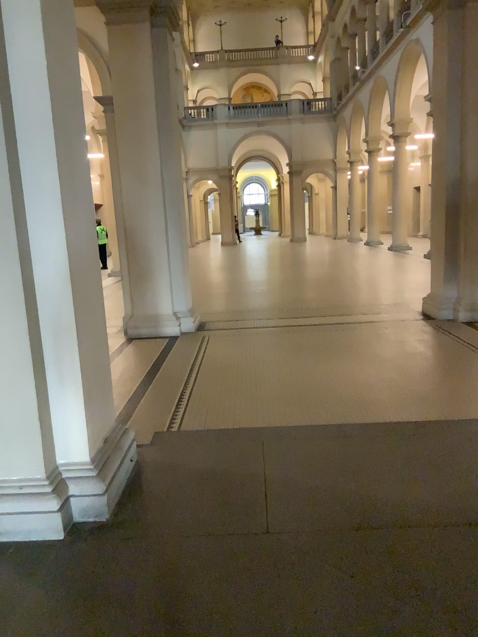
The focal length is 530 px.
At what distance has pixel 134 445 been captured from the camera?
356 centimetres

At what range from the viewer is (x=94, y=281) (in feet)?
9.67

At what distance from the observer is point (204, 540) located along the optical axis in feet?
8.25

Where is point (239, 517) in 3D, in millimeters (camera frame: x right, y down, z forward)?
(5, 1050, 2695)

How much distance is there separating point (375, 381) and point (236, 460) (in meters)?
1.78

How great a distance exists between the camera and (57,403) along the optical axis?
2719mm

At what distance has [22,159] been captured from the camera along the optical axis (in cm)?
241

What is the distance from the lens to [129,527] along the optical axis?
2658 mm

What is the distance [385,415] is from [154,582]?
230cm

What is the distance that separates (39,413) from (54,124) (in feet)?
4.60

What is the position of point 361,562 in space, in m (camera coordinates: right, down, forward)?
(0.53, 1.09, 2.29)

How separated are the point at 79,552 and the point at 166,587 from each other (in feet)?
1.73

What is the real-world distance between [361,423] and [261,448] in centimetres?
82

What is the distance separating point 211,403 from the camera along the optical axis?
4410mm

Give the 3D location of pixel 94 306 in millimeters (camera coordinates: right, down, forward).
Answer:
(-801, -30, 2955)

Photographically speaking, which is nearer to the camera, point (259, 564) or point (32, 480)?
point (259, 564)

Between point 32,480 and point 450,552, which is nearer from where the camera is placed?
point 450,552

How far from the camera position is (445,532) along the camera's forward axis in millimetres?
2480

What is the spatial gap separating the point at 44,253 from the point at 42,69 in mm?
839

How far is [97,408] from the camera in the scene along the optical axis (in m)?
2.95

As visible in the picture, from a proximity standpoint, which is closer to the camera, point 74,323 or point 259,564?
point 259,564
